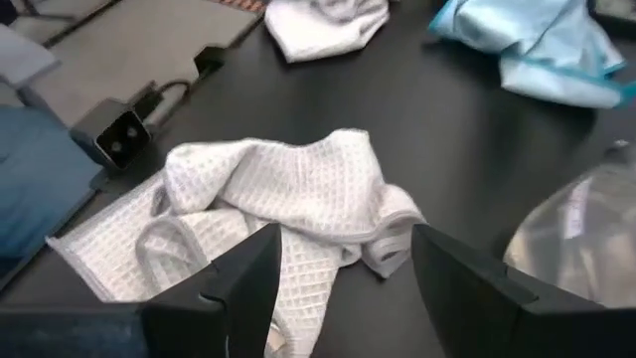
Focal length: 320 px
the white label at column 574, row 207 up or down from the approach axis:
Down.
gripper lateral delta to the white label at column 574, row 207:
5.4 inches right.
